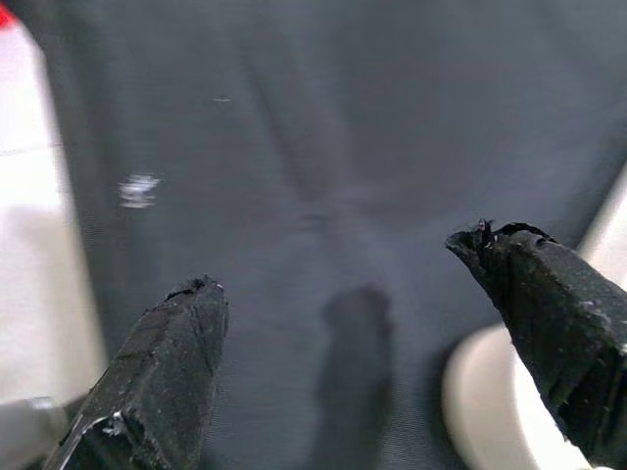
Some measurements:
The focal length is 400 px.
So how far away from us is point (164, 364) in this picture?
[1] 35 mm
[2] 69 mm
2
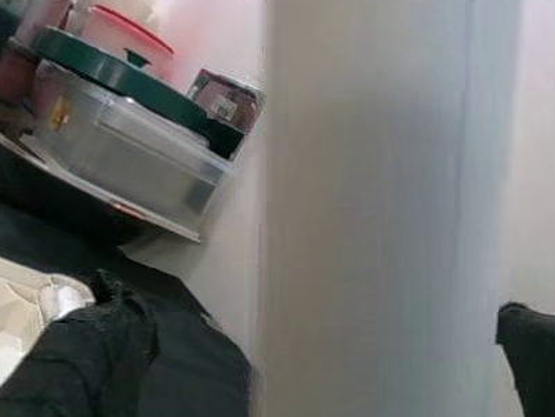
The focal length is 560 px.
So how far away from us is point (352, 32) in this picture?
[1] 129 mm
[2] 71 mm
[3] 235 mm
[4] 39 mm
2
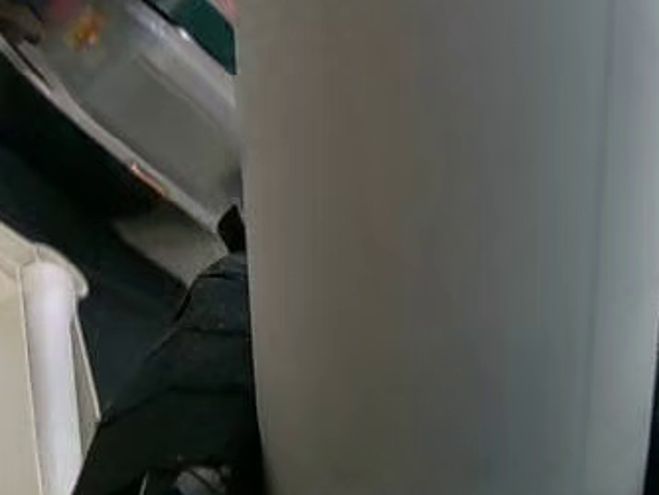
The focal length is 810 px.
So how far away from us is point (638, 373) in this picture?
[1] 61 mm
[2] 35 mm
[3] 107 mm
1
